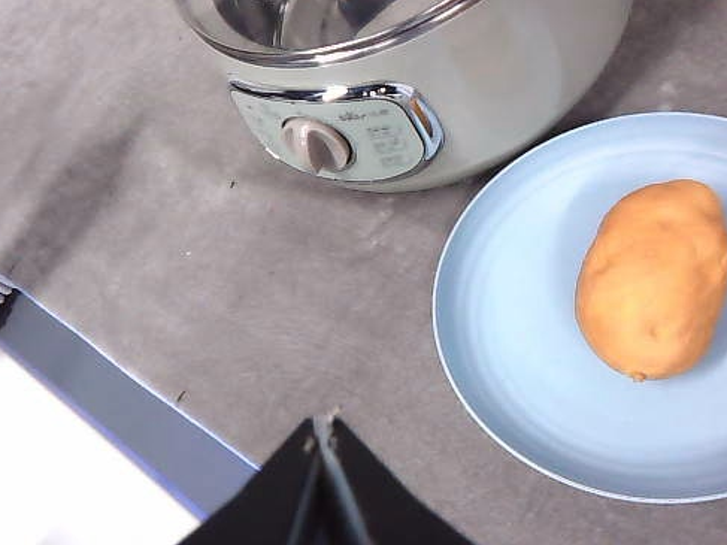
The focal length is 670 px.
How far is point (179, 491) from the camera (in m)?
0.433
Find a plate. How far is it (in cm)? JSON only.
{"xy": [505, 354], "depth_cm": 35.9}
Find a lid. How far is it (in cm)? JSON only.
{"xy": [326, 0], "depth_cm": 47.6}
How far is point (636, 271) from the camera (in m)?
0.293
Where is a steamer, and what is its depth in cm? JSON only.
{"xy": [430, 84], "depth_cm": 32.2}
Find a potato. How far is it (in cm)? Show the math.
Location: (657, 279)
Edge pixels: (623, 373), (688, 180)
Apparent size = √((688 - 623)² + (373 - 180)²) = 204 px
Actual size ≈ 9.2 cm
Distance = focal length · actual size / apparent size = 670 · 9.2 / 204 = 30.2 cm
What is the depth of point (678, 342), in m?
0.289
